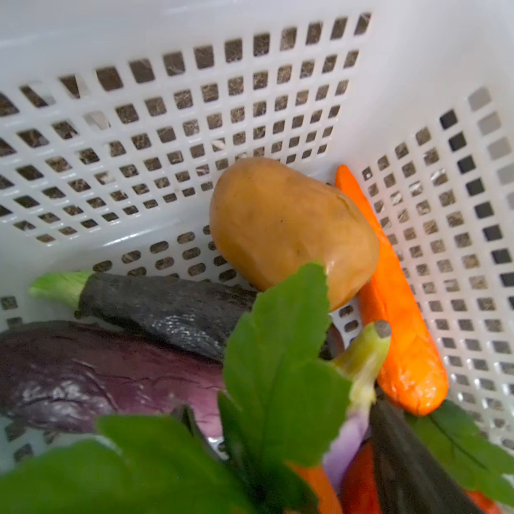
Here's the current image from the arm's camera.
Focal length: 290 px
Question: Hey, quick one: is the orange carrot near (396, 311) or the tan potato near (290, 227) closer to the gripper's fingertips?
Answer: the tan potato

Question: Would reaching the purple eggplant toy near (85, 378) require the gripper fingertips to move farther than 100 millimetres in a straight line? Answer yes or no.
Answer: no

